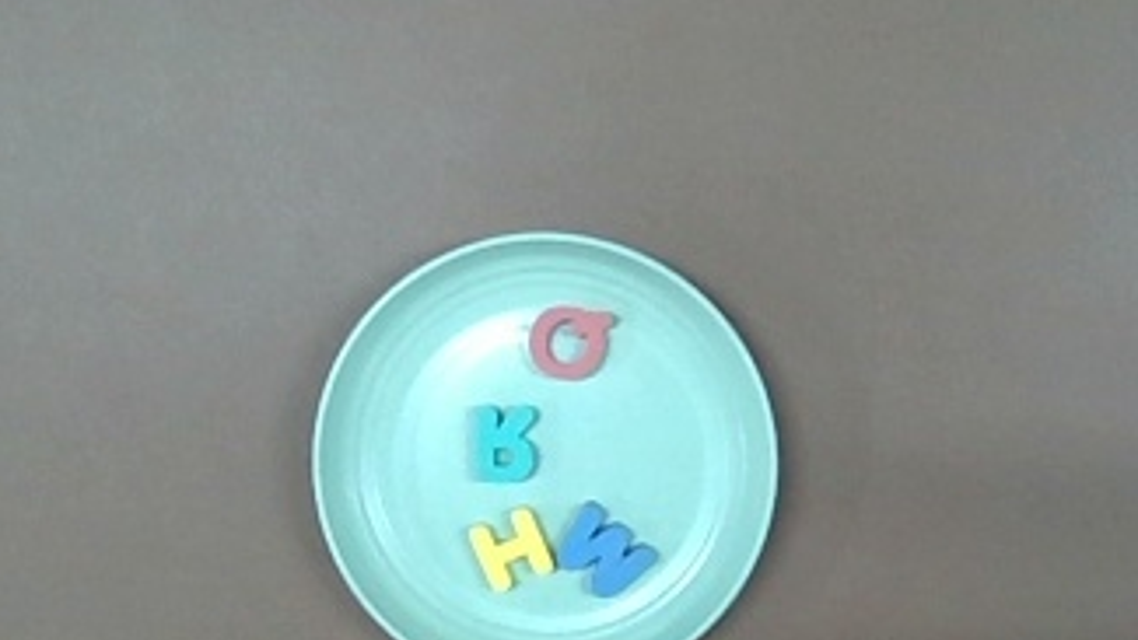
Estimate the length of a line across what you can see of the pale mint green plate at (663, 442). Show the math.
Physical span ~ 19.9 cm
Edge pixels: (313, 463), (775, 463)
Apparent span = 775 - 313 = 462 px
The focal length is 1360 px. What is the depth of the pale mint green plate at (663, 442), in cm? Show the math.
Distance from the camera = focal length * physical span / apparent span = 1360 * 19.9 / 462 = 58.6 cm
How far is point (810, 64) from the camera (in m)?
0.581
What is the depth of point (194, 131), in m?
0.587
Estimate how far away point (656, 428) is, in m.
0.600
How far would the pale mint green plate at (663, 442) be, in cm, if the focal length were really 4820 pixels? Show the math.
Distance from the camera = focal length * physical span / apparent span = 4820 * 19.9 / 462 = 207.6 cm
